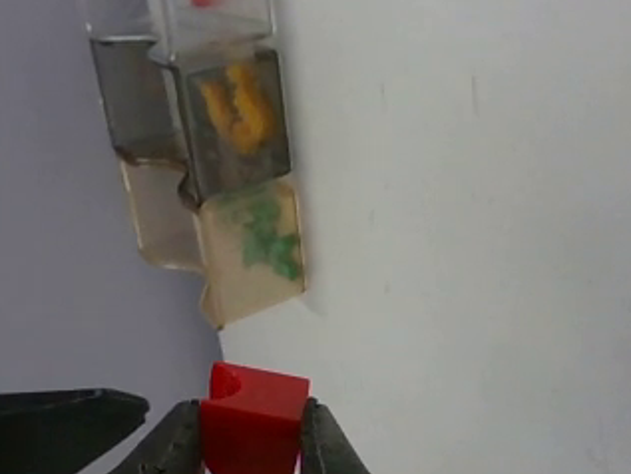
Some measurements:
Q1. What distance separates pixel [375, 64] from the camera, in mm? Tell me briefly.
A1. The distance from the camera to pixel [375, 64] is 366 millimetres.

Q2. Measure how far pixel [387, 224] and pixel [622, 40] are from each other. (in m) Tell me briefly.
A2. The Euclidean distance from pixel [387, 224] to pixel [622, 40] measures 0.167 metres.

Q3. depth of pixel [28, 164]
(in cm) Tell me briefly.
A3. Pixel [28, 164] sits 63.7 centimetres from the camera.

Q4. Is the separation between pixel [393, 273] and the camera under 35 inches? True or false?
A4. true

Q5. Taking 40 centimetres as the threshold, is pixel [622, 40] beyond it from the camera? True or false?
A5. false

